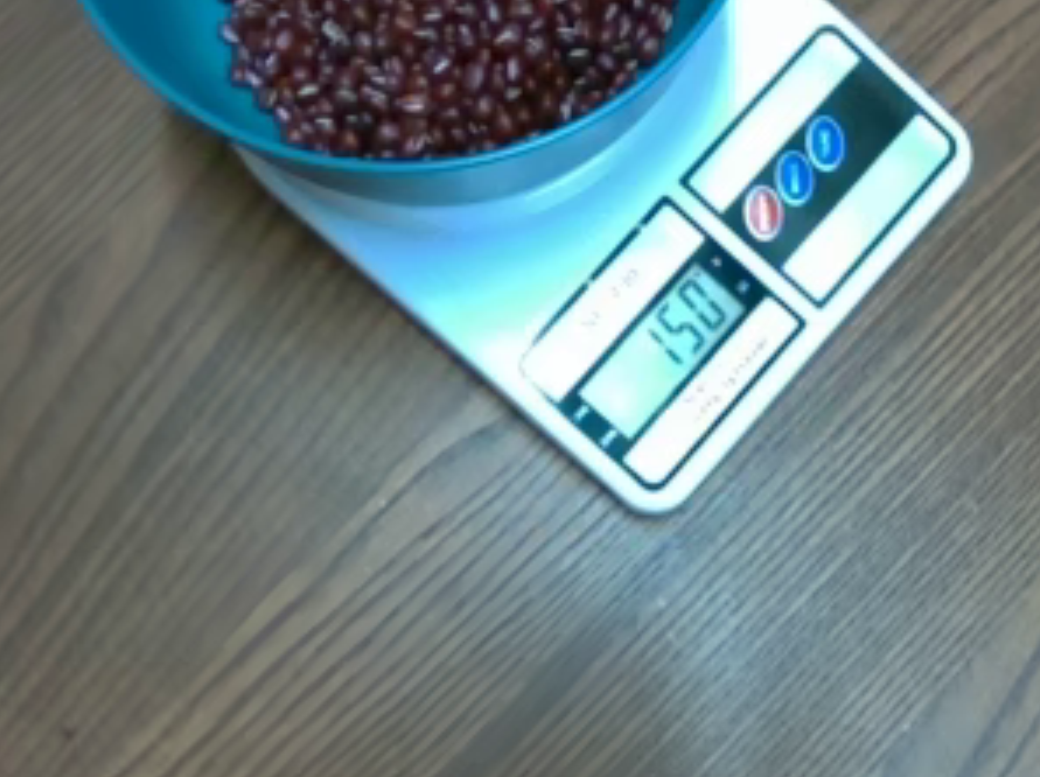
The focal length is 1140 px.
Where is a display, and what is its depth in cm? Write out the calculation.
Location: (681, 330)
Endpoints: (603, 419), (720, 284)
Size in pixels = √((720 − 603)² + (419 − 284)²) = 179 px
Physical size ≈ 5.2 cm
Depth = focal length × physical size ÷ size in pixels = 1140 × 5.2 ÷ 179 = 33.1 cm
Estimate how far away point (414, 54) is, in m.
0.297
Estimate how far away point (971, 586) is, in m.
0.340
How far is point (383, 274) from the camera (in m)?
0.324
